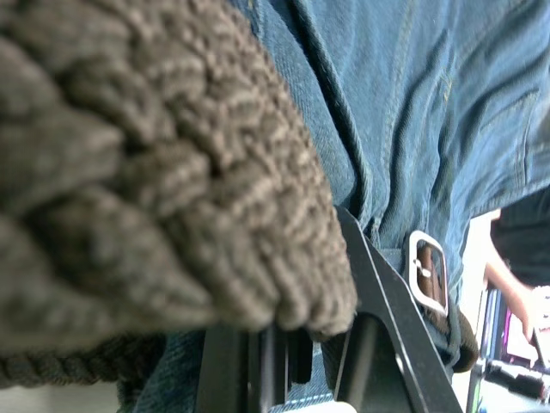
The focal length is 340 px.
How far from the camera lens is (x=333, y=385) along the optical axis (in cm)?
7.0

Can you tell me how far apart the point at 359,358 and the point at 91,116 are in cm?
6.0

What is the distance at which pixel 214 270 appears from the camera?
0.175 ft

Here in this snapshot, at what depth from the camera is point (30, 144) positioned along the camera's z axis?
0.043 metres

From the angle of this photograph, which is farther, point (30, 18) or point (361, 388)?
point (361, 388)

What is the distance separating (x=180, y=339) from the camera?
0.073 m

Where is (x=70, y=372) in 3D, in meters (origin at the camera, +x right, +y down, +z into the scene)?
(-0.050, 0.041, 0.082)

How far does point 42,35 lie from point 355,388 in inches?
3.03

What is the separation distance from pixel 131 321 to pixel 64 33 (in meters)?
0.040

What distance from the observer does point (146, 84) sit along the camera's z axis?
0.166ft

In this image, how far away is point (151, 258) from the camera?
0.049 m

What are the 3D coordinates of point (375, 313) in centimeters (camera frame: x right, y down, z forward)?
(1.8, 1.9, 6.0)

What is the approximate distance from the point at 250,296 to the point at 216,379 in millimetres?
17

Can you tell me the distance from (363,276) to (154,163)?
0.143 feet

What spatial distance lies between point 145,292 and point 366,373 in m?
0.042

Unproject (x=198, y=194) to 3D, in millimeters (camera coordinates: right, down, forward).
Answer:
(-12, -2, 54)

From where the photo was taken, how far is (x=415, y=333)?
0.060 meters

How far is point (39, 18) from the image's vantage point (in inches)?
1.70

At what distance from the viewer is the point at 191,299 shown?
2.07 inches
